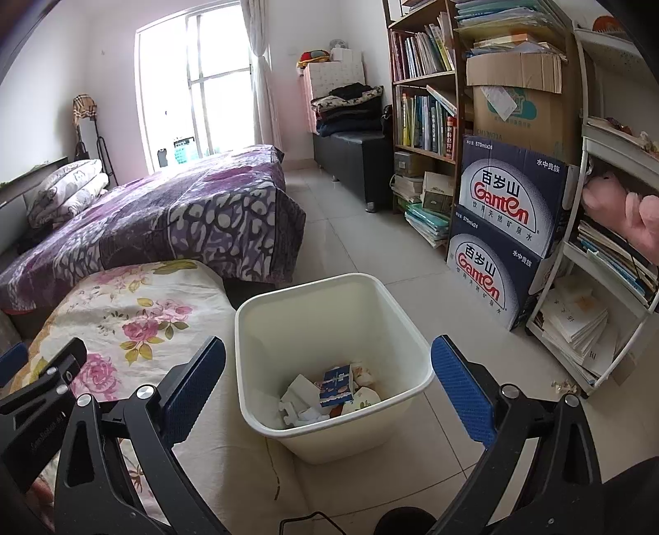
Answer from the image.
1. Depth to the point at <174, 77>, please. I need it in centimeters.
170.9 cm.
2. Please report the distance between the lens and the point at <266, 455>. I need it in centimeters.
25.2 cm.
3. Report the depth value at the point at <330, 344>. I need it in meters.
0.443 m.
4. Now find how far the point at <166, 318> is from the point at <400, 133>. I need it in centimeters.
113.5 cm.
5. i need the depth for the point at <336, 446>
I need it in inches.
11.6 in.
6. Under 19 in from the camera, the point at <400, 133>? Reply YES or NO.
NO.
